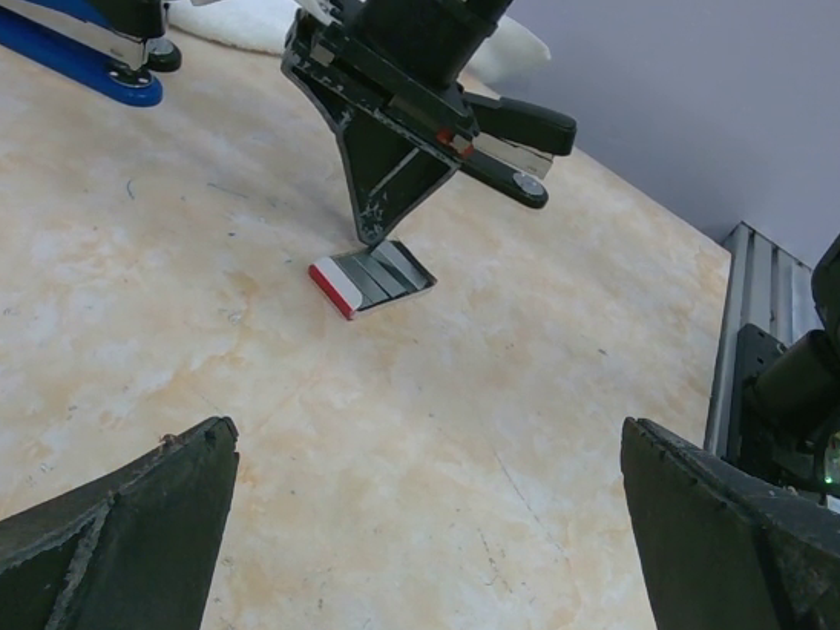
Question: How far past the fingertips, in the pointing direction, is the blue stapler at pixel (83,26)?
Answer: 31.1 cm

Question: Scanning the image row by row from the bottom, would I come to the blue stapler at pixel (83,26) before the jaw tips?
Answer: no

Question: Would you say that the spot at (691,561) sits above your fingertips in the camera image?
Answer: no

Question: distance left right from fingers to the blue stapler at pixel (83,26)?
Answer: 20.2 cm to the left

